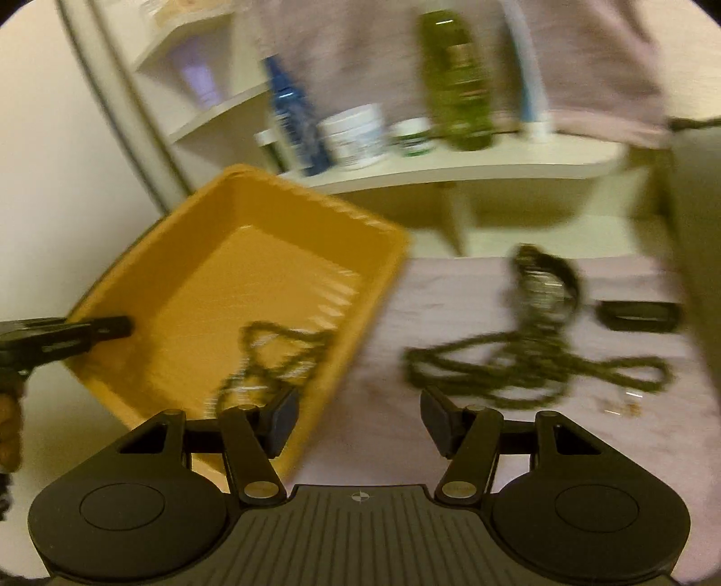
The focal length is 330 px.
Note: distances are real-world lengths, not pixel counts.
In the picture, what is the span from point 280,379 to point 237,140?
0.375 m

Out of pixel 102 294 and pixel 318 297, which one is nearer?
pixel 102 294

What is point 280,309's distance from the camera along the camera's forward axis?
315mm

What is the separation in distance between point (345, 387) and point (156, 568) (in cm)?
22.9

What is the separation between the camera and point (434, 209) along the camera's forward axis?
392 mm

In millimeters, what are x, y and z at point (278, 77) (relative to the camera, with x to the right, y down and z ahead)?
(-87, -253, 293)

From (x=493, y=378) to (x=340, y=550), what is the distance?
0.635 feet

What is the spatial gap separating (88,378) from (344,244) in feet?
0.872

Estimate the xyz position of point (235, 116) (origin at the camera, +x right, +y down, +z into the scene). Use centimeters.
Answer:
(-18.1, -28.6, 40.8)

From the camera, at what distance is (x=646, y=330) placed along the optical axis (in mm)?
186

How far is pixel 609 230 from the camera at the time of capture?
0.283 m

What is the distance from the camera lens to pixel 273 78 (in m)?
0.294

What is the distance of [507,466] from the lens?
0.172 meters

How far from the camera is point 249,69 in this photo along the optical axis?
13.40 inches

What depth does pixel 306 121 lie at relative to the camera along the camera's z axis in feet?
1.058

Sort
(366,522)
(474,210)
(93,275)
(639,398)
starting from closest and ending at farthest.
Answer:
1. (366,522)
2. (639,398)
3. (474,210)
4. (93,275)

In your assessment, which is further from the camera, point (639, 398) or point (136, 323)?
point (136, 323)

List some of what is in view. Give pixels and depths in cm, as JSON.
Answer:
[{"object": "black watch", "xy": [545, 280], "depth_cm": 22.4}, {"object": "tray", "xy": [253, 253], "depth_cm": 34.3}, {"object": "pink towel", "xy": [451, 289], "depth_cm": 29.6}]
